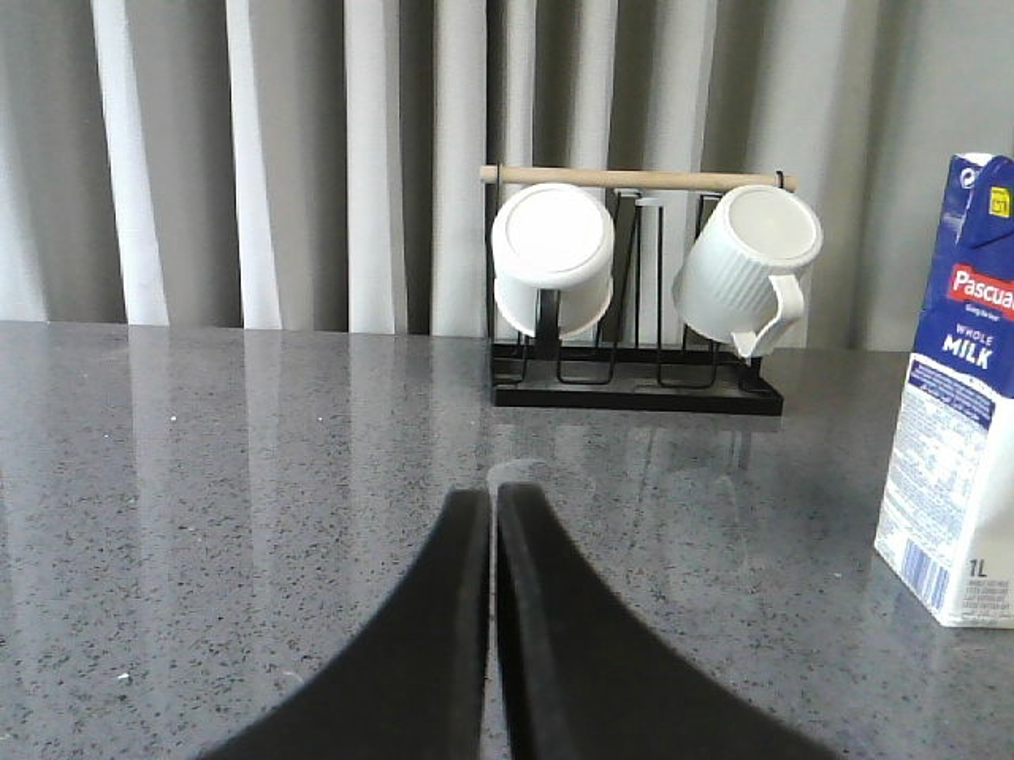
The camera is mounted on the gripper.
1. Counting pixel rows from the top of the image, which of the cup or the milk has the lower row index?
the cup
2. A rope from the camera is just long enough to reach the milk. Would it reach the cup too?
no
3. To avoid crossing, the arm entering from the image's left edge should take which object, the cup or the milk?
the cup
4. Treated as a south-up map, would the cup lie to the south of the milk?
yes
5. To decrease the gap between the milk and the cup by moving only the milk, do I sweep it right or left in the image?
left
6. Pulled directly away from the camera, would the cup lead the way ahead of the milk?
yes
